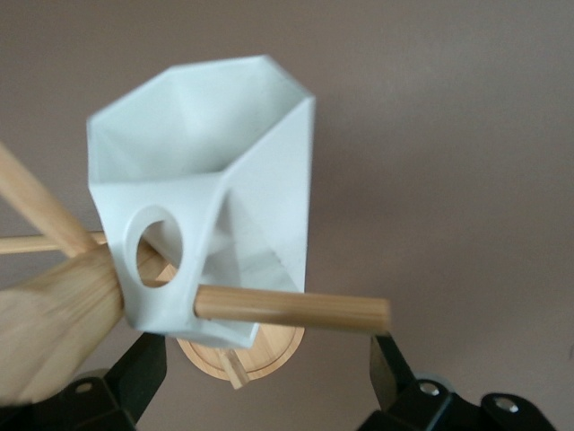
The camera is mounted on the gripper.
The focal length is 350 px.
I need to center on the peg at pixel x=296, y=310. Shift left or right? Right.
